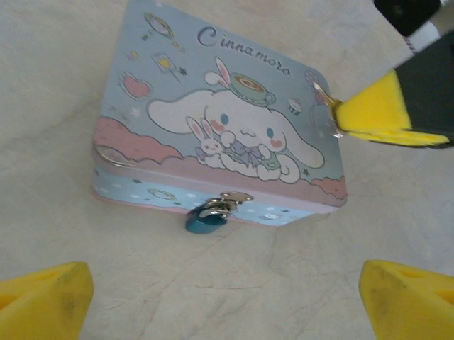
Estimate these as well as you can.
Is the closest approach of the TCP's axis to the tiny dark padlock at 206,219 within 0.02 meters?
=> no
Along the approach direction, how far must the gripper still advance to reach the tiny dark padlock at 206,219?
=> 0.095 meters
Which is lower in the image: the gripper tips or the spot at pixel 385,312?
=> the spot at pixel 385,312
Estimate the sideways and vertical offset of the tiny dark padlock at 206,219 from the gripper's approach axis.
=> 0.013 meters left / 0.046 meters down
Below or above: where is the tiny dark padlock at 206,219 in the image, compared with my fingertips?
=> above
